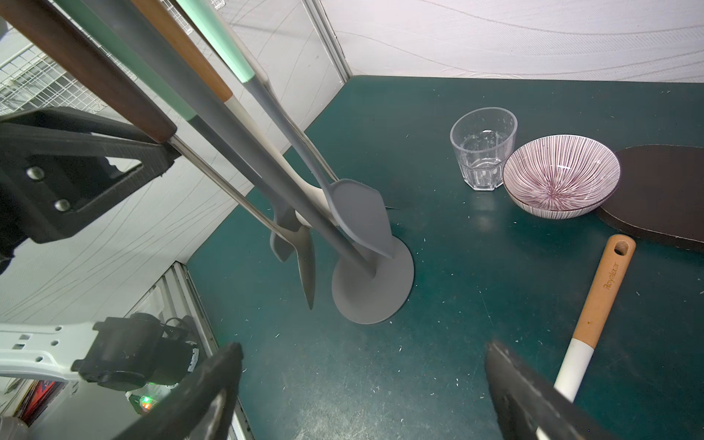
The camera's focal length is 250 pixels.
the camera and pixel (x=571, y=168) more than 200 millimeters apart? Yep.
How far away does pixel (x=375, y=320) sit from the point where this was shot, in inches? It's 14 inches away.
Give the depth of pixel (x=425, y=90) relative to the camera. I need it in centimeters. The depth is 61 centimeters.
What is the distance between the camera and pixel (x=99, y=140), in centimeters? Its depth is about 16 centimeters.
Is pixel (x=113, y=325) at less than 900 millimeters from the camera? Yep.
